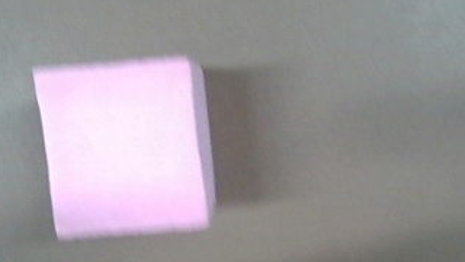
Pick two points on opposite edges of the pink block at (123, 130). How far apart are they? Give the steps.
Real size ~ 6.4 cm
Edges: (118, 62), (132, 233)
Size in the image = sqrt((132 - 118)**2 + (233 - 62)**2) = 172 px
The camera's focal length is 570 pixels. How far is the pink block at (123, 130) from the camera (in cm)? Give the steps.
Depth = focal length * real size / size in the image = 570 * 6.4 / 172 = 21.2 cm
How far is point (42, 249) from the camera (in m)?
0.277
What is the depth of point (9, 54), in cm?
26.2
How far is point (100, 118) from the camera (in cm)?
20.8
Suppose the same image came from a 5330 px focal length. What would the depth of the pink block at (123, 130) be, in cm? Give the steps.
Depth = focal length * real size / size in the image = 5330 * 6.4 / 172 = 198.3 cm
